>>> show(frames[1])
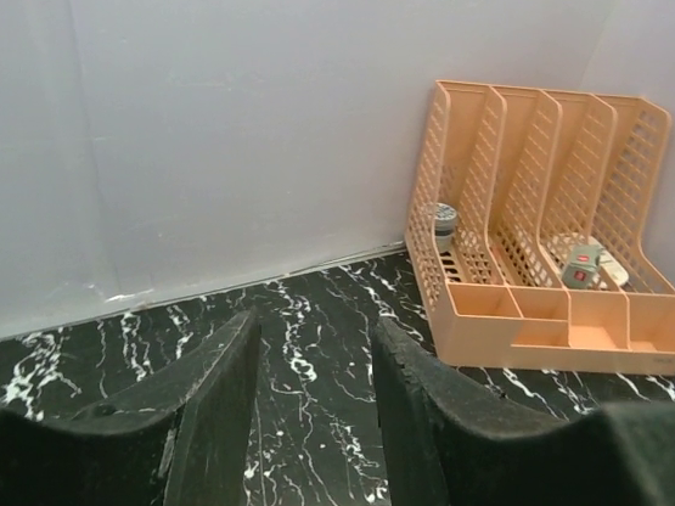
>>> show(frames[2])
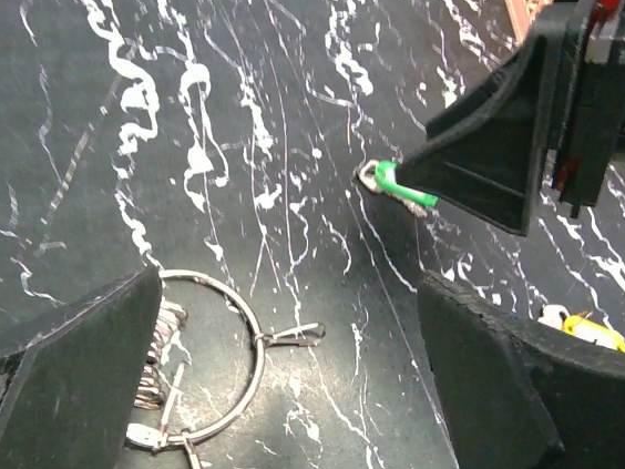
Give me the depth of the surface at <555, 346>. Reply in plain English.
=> Somewhere near 3.3 inches.
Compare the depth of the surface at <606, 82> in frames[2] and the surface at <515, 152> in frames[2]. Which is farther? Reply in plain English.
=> The surface at <515, 152> in frames[2] is further away.
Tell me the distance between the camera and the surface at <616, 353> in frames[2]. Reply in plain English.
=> Maybe 3.3 inches.
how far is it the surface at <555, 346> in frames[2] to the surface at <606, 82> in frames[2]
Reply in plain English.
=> It comes to 5.1 inches.
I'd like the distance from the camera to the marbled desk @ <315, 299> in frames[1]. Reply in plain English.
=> Its depth is about 27.7 inches.
